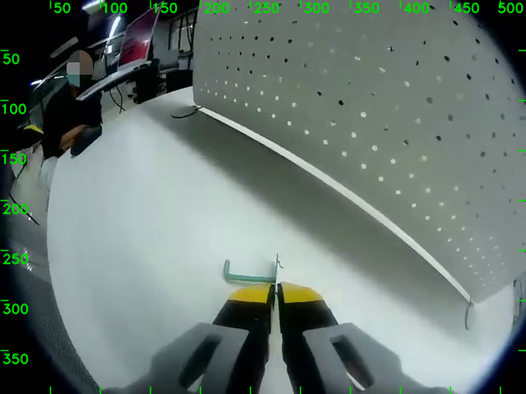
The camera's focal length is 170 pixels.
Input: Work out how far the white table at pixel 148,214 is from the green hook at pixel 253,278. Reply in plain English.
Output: roughly 12.5 cm
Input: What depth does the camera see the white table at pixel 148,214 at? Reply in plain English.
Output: Close to 14.6 cm.
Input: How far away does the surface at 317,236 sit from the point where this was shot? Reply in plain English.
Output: I'd say 16.6 cm.
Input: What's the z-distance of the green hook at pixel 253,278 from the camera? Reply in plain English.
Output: Its depth is about 12.9 cm.
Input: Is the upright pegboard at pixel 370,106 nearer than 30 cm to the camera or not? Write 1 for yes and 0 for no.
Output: 1
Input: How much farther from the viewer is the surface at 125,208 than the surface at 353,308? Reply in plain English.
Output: About 2.1 cm.
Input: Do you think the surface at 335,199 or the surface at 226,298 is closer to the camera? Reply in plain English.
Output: Looks like the surface at 226,298.
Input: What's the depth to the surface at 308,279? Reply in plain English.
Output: Somewhere near 13.7 cm.
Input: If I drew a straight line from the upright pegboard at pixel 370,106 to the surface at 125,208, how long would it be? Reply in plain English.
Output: It's about 27.7 cm.
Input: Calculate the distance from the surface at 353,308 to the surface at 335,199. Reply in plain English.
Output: My estimate is 12.7 cm.
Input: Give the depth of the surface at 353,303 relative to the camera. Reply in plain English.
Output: It's about 12.5 cm away.
